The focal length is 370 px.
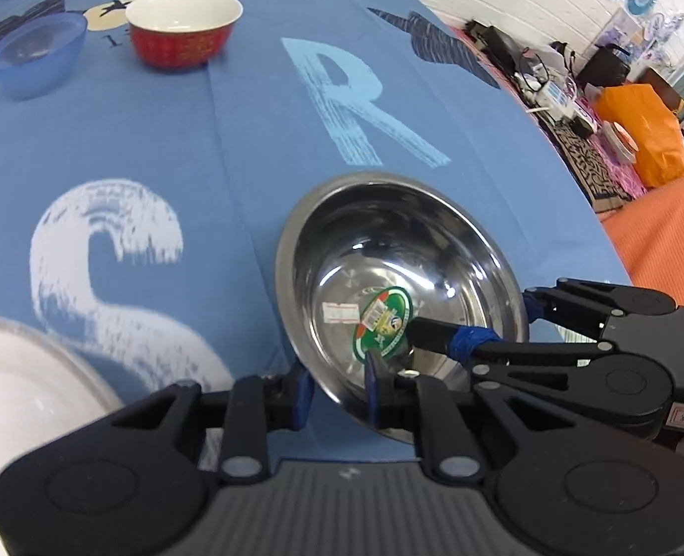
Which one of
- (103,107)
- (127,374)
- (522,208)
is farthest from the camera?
(522,208)

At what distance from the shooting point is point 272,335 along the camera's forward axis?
20.6 centimetres

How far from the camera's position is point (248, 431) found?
73mm

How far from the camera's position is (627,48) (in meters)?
0.982

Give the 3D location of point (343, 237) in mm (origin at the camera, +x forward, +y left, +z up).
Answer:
(202, -1, 22)

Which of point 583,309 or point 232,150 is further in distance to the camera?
point 232,150

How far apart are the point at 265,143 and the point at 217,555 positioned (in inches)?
10.76

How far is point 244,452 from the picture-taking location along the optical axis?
0.065 meters

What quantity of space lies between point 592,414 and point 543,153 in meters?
0.434

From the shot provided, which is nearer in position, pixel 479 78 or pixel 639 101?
pixel 479 78

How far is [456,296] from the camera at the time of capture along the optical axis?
21.6 cm

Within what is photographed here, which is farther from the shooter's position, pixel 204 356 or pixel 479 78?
pixel 479 78

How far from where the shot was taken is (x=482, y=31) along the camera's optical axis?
77.3 centimetres

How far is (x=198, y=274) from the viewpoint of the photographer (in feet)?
0.678

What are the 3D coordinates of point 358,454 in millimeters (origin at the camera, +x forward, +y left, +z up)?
(190, -8, -98)

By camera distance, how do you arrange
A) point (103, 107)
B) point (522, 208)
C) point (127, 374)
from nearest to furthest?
point (127, 374) < point (103, 107) < point (522, 208)

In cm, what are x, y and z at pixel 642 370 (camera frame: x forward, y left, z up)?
(11.9, -13.0, -4.2)

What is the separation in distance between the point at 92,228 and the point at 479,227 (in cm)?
23.7

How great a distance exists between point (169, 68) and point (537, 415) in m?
0.365

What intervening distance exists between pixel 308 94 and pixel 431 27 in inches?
15.68

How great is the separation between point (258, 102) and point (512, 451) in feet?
1.015

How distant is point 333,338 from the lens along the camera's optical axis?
191 millimetres

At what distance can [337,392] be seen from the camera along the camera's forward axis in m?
0.131
